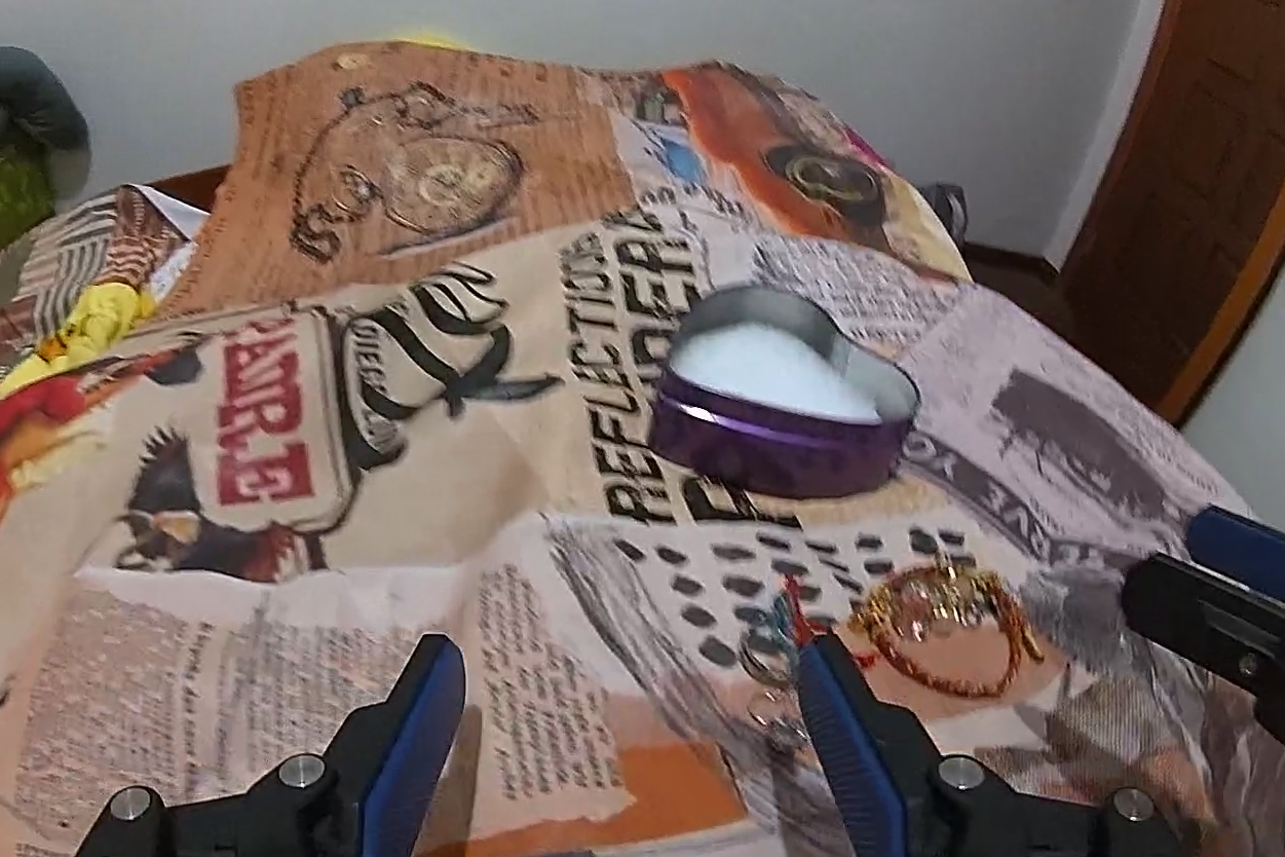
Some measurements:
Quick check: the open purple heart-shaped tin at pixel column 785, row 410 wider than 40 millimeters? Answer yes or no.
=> yes
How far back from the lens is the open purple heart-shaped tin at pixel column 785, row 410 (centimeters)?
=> Roughly 20 centimeters.
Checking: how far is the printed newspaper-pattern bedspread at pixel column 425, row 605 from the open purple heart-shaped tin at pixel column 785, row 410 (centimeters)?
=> Best guess: 13 centimeters.
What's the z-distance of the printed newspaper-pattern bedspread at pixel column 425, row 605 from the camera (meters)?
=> Maybe 0.17 meters.
